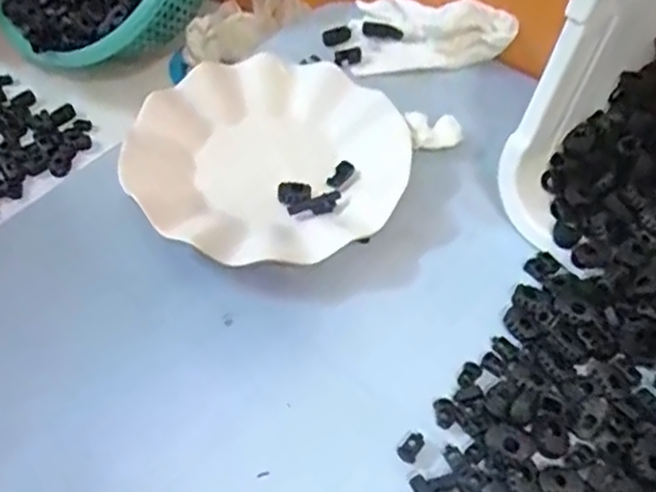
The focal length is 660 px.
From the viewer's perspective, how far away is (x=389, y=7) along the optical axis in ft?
1.82

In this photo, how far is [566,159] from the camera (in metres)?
0.42

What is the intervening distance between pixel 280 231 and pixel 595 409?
0.21m

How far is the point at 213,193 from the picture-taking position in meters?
0.45

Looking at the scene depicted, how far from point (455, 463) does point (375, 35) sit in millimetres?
344

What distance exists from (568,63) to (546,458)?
20.8 centimetres

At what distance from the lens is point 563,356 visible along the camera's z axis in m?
0.37

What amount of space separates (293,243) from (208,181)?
8.6 cm

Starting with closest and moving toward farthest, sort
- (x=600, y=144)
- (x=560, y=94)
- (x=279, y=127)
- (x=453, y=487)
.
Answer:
(x=453, y=487), (x=560, y=94), (x=600, y=144), (x=279, y=127)

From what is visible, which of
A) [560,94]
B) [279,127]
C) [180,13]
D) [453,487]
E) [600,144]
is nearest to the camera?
[453,487]

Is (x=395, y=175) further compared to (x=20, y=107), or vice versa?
(x=20, y=107)

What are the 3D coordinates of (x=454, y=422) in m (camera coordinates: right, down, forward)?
(0.066, 0.092, 0.350)

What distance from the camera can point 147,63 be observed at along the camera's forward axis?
0.61m

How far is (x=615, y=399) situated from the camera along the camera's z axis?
1.178 ft

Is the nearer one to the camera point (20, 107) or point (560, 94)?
point (560, 94)

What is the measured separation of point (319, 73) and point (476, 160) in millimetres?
131

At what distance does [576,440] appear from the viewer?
0.34 metres

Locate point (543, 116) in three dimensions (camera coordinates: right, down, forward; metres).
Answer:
(0.124, -0.075, 0.386)

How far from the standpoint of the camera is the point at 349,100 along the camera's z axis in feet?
1.58

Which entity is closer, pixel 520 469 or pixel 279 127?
pixel 520 469

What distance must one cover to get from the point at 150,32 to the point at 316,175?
0.24m

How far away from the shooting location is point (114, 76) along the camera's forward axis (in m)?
0.61

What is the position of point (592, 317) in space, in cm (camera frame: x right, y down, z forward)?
(15.0, 4.1, 38.0)
